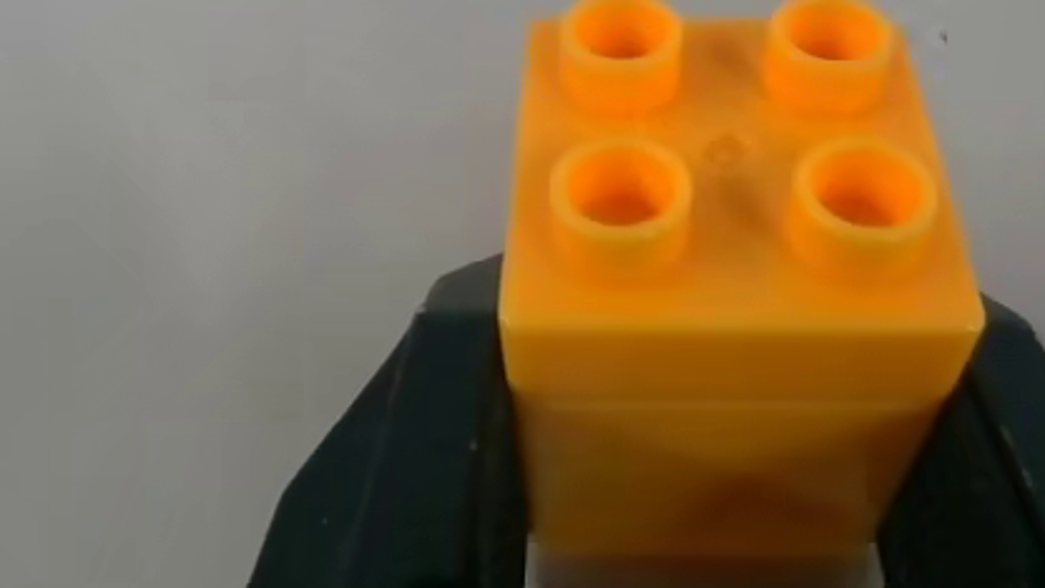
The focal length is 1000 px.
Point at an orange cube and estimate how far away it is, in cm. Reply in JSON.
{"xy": [732, 280], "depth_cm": 6.7}
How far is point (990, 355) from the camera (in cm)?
7.0
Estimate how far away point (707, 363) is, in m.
0.067
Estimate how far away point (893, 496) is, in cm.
7.9
